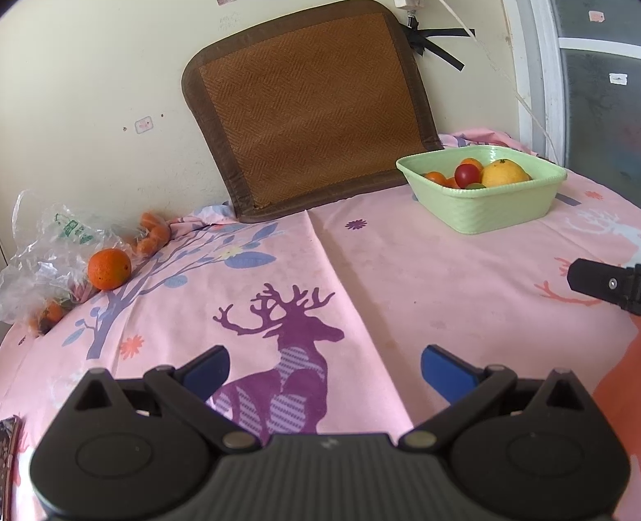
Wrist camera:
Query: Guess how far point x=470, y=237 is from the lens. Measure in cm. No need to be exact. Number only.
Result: 27
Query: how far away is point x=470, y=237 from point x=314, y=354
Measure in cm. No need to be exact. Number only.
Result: 19
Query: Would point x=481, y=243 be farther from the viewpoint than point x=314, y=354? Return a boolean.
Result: true
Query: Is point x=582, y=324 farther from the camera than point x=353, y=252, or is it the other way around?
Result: point x=353, y=252
